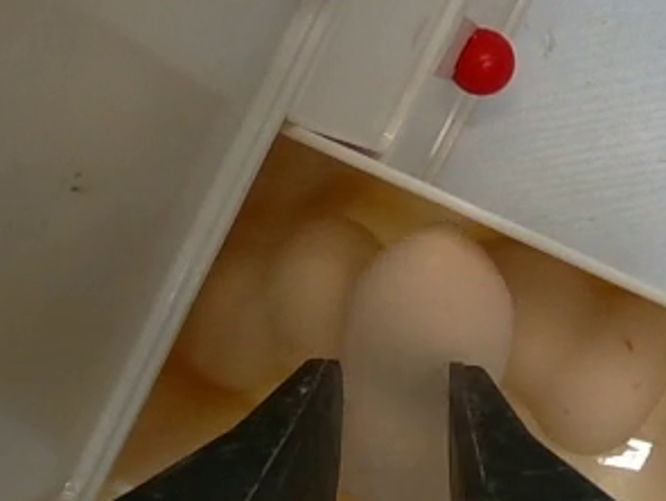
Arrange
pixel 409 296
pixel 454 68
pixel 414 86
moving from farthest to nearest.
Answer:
pixel 454 68 → pixel 414 86 → pixel 409 296

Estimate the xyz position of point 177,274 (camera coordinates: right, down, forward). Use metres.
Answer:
(-0.025, 0.004, 0.148)

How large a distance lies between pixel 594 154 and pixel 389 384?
0.501 feet

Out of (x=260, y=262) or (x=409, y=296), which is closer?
(x=409, y=296)

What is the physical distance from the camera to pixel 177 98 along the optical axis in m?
0.119

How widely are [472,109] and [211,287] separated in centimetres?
13.2

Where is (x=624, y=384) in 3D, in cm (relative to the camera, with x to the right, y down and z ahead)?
(5.9, 2.7, 17.3)

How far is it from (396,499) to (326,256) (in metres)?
0.054

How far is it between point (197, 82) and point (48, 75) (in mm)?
33

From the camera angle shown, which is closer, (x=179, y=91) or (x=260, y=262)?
(x=179, y=91)

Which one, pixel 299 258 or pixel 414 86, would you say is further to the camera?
pixel 414 86

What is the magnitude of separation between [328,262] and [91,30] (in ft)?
0.343

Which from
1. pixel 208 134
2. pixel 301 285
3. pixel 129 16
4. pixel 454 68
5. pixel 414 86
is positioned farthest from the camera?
pixel 454 68

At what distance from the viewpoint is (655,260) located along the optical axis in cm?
28.1

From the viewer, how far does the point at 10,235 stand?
0.329 feet

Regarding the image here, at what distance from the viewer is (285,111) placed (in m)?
0.147

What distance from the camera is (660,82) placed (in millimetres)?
280

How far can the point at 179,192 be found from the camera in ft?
0.441

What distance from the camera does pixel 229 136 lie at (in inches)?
5.55

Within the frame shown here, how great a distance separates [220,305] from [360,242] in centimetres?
3.4

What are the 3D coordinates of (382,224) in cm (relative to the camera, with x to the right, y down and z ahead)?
(1.2, -0.6, 21.1)

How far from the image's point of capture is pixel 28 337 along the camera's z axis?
4.58 inches

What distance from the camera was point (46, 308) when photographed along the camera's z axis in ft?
0.383
